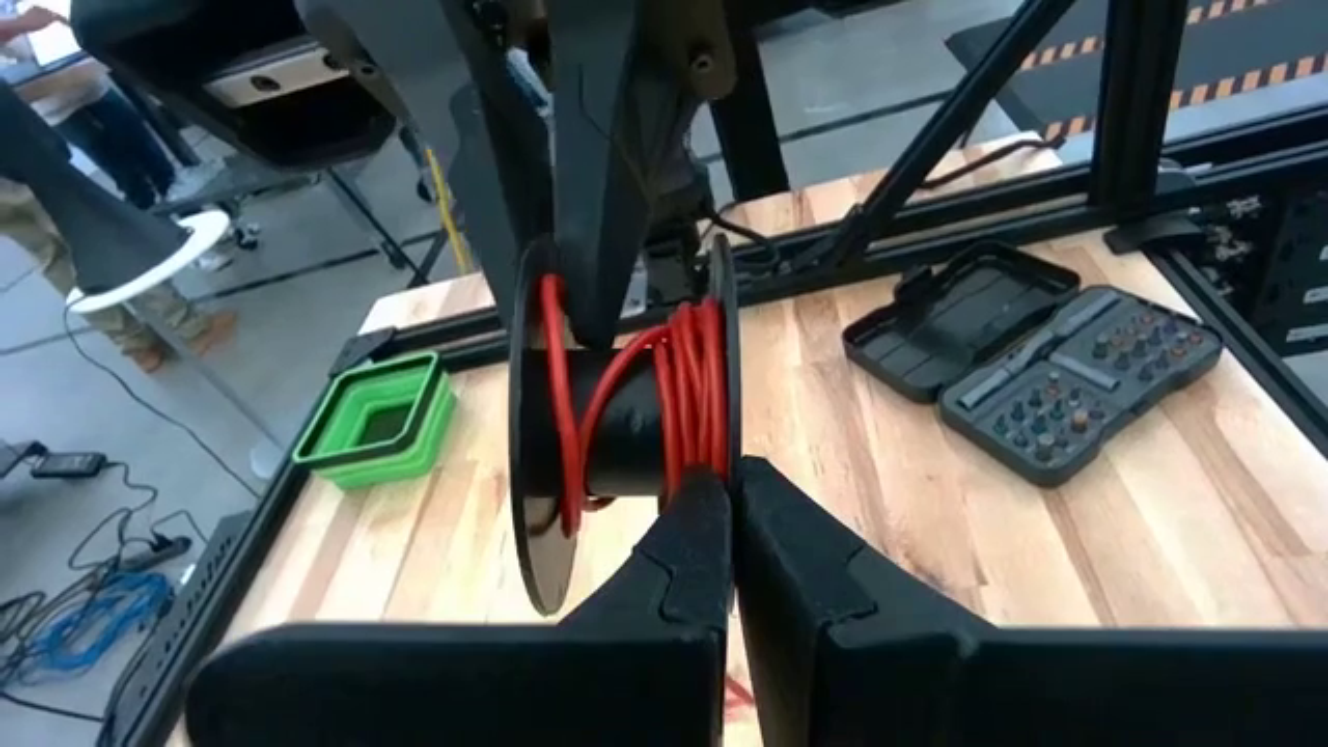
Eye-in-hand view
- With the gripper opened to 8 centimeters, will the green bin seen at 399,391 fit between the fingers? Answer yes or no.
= No.
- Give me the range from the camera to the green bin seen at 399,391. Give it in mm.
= 626
